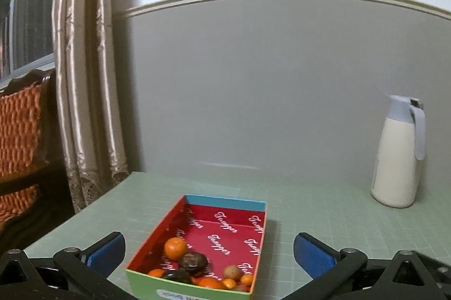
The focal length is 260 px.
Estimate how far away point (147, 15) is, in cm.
71.3
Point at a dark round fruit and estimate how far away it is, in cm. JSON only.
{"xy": [194, 261], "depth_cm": 37.7}
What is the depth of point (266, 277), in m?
0.375
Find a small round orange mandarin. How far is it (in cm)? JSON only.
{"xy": [230, 283], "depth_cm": 33.9}
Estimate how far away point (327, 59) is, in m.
0.593
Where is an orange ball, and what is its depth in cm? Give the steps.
Pixel: (175, 247)
Opposite edges: (166, 256), (184, 240)
Size in the image = sqrt((184 - 166)^2 + (256 - 240)^2) = 24 px
True size ≈ 3.9 cm
Depth = focal length * true size / size in the image = 260 * 3.9 / 24 = 42.2 cm
